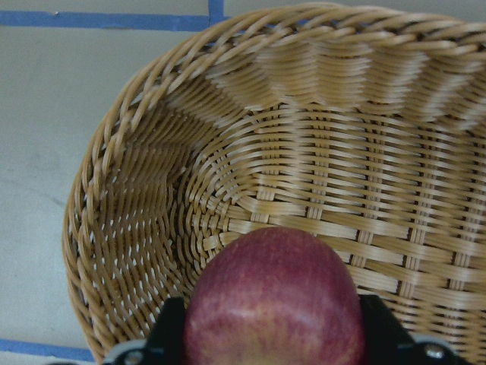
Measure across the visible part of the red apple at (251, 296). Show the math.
Real size ≈ 6.2 cm
Opposite edges: (193, 296), (358, 296)
Apparent size = 358 - 193 = 165 px
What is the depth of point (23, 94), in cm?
24.2
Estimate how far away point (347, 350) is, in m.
0.118
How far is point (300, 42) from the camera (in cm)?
16.1
